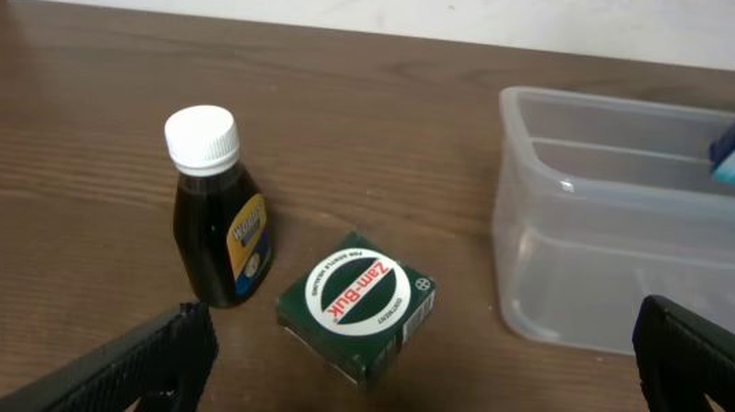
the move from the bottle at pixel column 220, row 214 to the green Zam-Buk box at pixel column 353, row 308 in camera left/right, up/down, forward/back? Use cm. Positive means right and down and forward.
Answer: (6.2, 5.0, 1.5)
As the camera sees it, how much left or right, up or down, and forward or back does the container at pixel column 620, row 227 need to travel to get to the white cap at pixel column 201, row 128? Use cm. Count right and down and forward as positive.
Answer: (-18.7, -4.4, 0.5)
